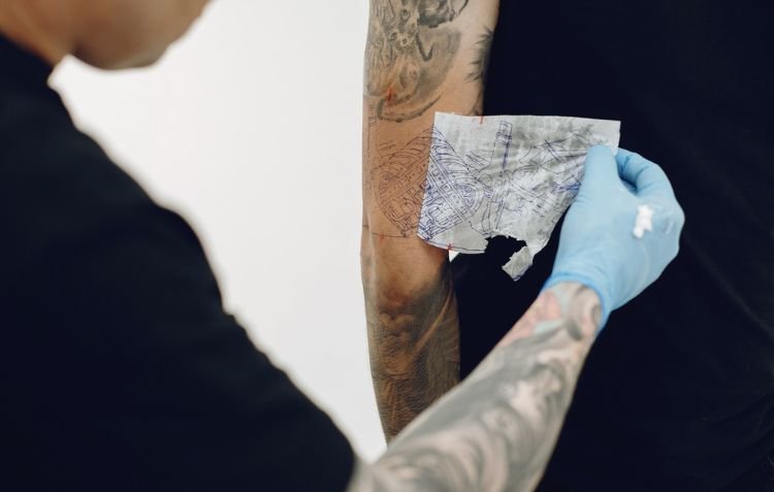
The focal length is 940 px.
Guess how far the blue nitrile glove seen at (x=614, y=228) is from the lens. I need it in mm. 765
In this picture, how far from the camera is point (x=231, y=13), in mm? 1227
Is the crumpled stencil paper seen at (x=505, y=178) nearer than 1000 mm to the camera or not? Yep.
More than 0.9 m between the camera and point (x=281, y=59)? Yep.
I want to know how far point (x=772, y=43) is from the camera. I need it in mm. 776
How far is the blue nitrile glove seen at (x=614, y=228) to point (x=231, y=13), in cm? 66.7
